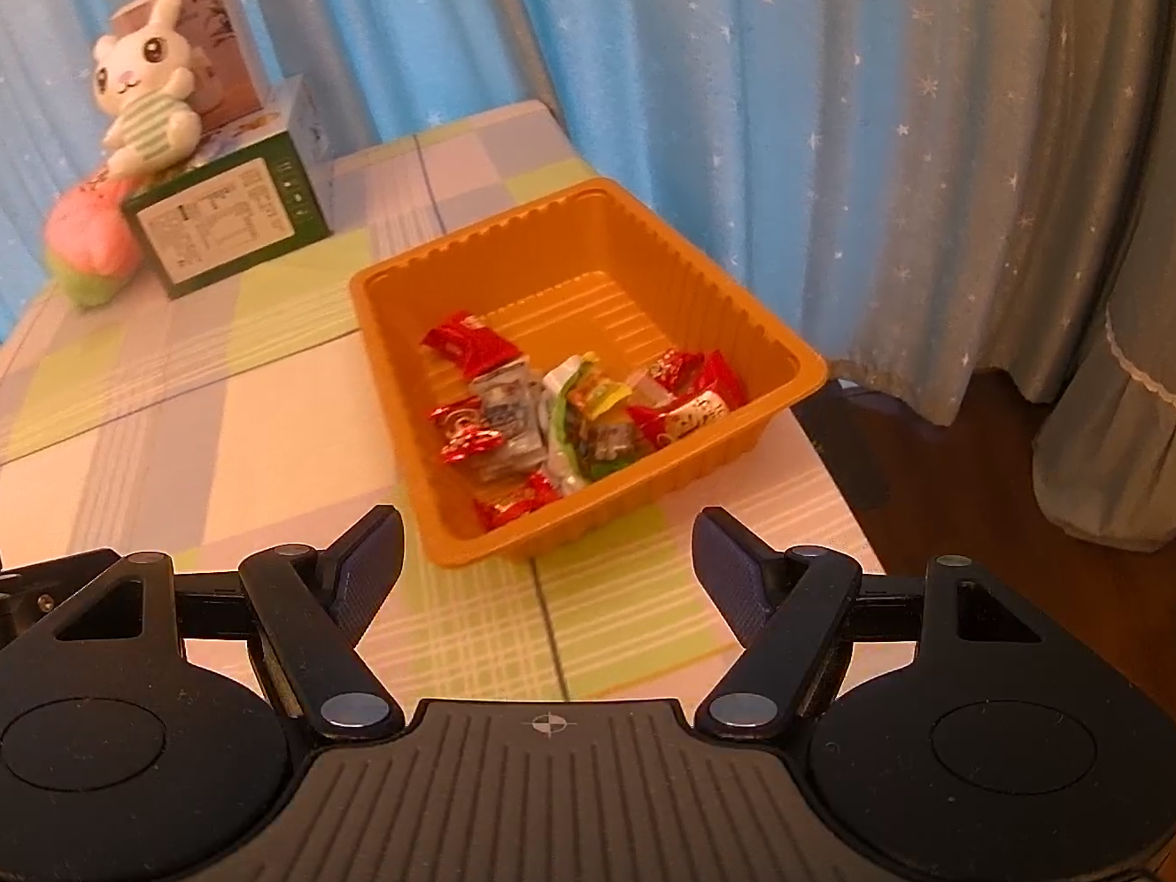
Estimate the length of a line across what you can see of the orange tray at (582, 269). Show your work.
Real size ≈ 21.5 cm
Edge pixels: (391, 436), (744, 289)
Size in the image = √((744 - 391)² + (436 - 289)²) = 382 px
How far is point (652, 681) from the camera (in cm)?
28.5
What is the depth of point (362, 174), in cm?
77.8
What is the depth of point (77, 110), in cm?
83.8
